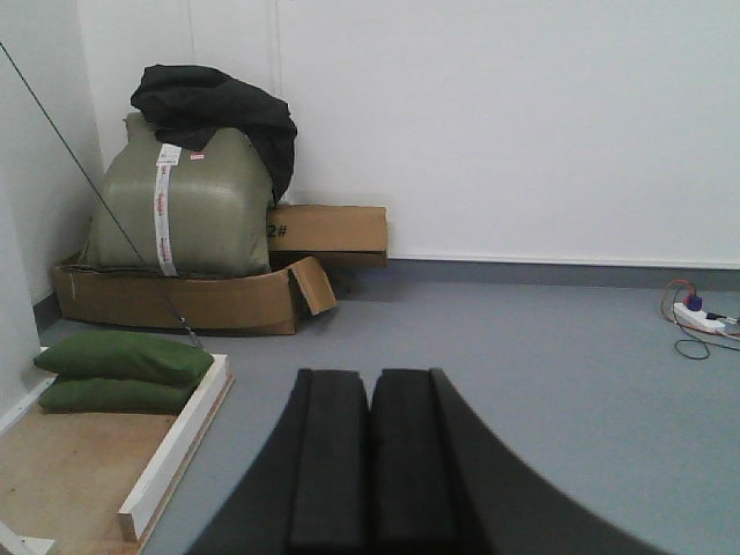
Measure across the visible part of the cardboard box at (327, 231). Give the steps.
True size ≈ 24.0 cm
Edges: (327, 206), (327, 266)
Size in the image = 266 - 206 = 60 px
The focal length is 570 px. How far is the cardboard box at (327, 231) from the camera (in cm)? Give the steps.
Depth = focal length · true size / size in the image = 570 · 24.0 / 60 = 228.0 cm
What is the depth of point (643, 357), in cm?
189.5
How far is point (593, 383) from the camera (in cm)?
174.7
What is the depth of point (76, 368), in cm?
157.2
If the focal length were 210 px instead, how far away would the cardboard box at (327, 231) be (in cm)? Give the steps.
Depth = focal length · true size / size in the image = 210 · 24.0 / 60 = 84.0 cm
